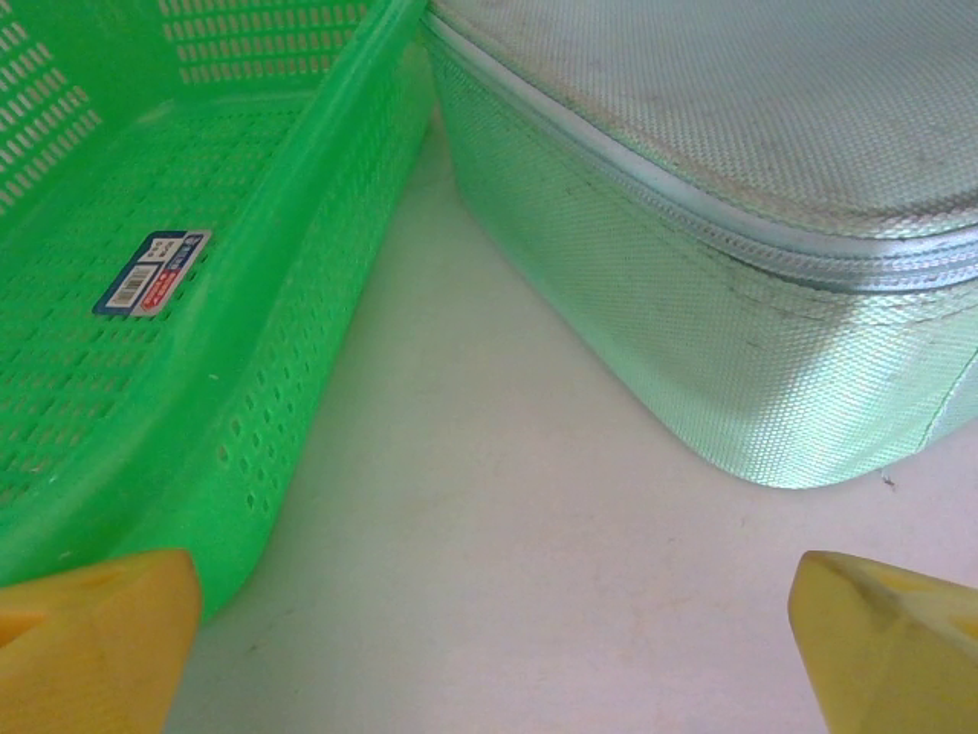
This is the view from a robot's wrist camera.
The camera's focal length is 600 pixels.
In the wrist camera's image, what's the vertical gap between the mint-green zipped fabric case at (734, 230) and the gripper's pointing direction (cm)? Answer: Aligning the fingers with the mint-green zipped fabric case at (734, 230), as seen in the wrist camera, takes a vertical move of 4.3 cm up.
Should the hand be moved left or right to match up with the mint-green zipped fabric case at (734, 230)? Answer: Relative to the end effector, the mint-green zipped fabric case at (734, 230) falls on the right.
How much farther forward along the approach axis is the mint-green zipped fabric case at (734, 230) than the fingertips (cm)? Answer: The forward distance from the fingertips along the approach axis to the mint-green zipped fabric case at (734, 230) is 4.9 cm.
